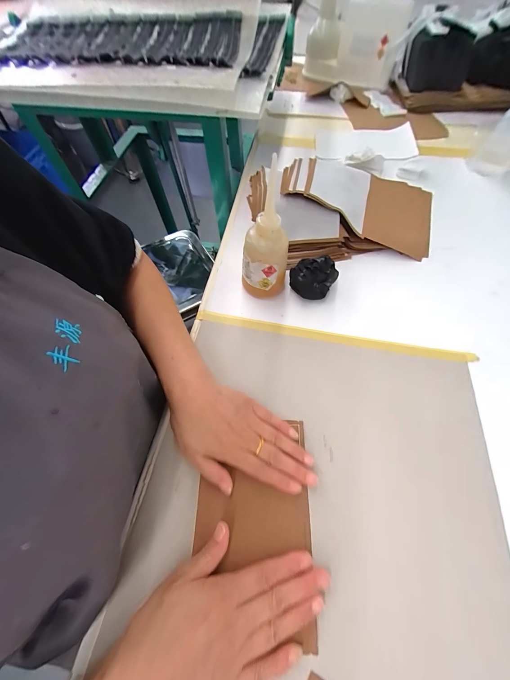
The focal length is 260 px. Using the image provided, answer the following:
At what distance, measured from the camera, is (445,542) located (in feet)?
0.908

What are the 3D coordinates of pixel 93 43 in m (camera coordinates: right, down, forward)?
(-0.337, -0.618, 0.539)

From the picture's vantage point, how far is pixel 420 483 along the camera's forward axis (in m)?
0.299

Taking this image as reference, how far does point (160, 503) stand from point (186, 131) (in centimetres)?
99.8

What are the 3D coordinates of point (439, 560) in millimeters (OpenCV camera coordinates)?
(194, 231, 272)

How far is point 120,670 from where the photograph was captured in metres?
0.180

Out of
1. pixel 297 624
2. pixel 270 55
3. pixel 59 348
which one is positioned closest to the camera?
pixel 59 348

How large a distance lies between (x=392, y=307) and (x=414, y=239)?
373 millimetres

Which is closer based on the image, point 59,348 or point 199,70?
point 59,348

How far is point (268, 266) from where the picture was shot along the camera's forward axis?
33.4 centimetres

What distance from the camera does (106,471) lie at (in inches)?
7.52

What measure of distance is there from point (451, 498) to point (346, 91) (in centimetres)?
89.6

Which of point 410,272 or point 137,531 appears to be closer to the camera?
point 137,531

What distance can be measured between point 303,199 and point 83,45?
630 millimetres

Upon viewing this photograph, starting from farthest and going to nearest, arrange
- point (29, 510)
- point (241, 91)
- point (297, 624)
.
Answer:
point (241, 91)
point (297, 624)
point (29, 510)

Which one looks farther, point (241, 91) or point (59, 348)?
point (241, 91)

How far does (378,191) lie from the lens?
576 millimetres

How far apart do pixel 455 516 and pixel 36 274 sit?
44.7cm

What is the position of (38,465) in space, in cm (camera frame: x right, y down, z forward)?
(-12.4, 7.2, 14.8)

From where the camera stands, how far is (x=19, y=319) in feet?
0.522

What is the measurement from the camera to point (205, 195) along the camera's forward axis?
1.195 metres

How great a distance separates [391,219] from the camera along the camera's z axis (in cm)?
63.6

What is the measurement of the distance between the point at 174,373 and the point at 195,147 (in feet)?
3.396
